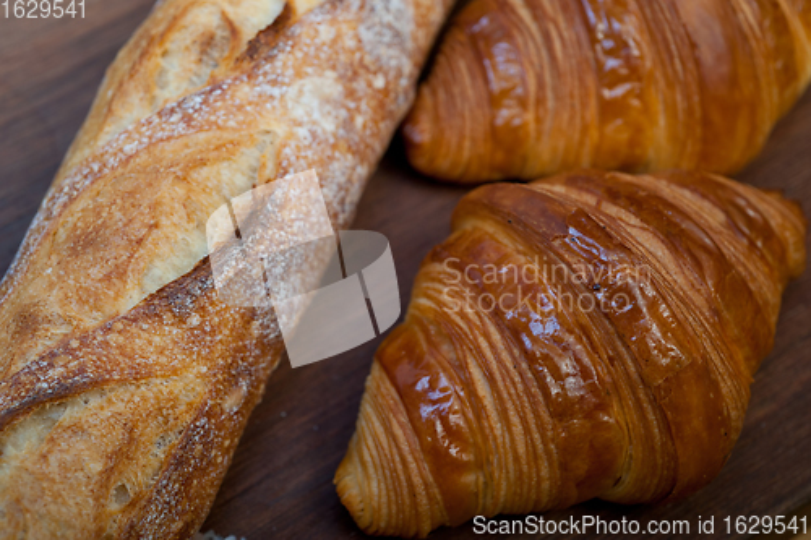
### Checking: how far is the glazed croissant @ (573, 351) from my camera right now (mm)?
243 millimetres

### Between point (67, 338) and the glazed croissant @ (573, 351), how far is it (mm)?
127 millimetres

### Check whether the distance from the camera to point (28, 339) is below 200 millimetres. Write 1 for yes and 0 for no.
0

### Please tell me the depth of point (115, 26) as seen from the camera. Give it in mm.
329 millimetres

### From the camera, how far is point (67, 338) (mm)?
243 millimetres

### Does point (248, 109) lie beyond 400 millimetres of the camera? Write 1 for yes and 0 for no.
0

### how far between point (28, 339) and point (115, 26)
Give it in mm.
131 millimetres

